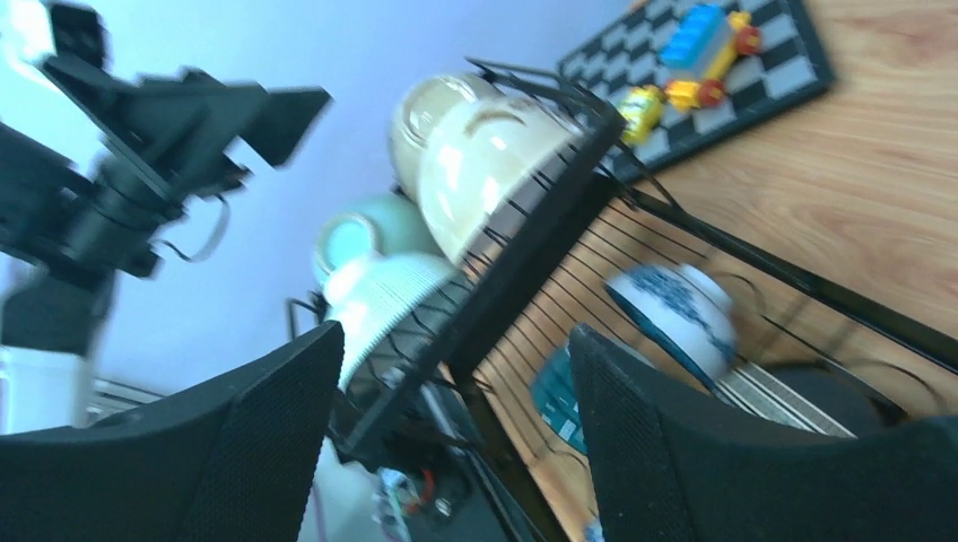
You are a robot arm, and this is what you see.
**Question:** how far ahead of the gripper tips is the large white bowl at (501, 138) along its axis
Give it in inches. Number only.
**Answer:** 5.6

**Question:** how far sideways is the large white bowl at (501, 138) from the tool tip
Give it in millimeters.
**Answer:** 20 to the right

